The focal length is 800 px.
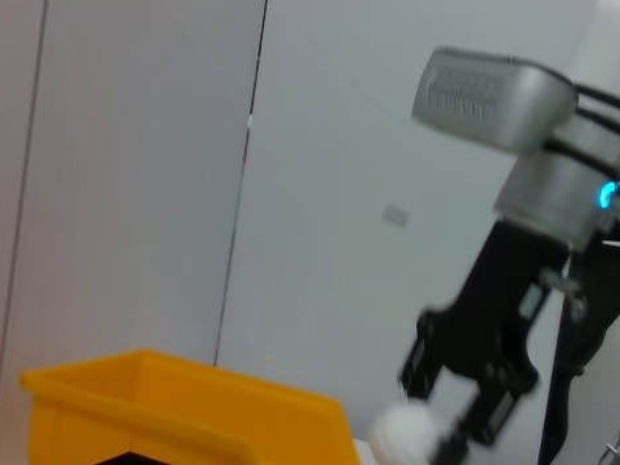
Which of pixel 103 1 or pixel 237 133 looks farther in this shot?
pixel 237 133

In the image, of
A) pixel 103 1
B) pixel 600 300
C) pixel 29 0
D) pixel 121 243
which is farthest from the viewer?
pixel 600 300

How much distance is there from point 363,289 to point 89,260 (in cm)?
37.0

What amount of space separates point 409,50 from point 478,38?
0.08 m

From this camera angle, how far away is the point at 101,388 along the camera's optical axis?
61.7 centimetres

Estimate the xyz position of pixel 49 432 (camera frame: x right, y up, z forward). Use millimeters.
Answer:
(-176, -136, 544)

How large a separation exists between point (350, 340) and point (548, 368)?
0.758 feet

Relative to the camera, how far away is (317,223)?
0.98m

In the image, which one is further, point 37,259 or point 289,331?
point 289,331

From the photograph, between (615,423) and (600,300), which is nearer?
(600,300)

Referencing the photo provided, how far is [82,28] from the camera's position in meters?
0.64

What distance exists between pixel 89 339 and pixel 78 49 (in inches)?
10.14

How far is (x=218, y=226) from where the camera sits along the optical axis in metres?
0.96

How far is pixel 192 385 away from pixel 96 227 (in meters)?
0.17

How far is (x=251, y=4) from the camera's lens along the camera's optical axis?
37.34 inches

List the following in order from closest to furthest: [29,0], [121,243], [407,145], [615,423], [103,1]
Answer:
1. [29,0]
2. [103,1]
3. [121,243]
4. [407,145]
5. [615,423]

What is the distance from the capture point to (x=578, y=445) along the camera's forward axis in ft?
8.42

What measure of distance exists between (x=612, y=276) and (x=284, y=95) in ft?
5.09

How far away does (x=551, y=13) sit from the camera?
91.6cm

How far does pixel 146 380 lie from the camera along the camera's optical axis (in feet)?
2.16

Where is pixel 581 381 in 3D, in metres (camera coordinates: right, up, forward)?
(0.863, -0.476, 2.564)

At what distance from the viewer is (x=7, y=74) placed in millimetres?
570

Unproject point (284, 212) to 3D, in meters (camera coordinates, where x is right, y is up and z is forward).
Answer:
(-0.032, 0.025, 0.991)
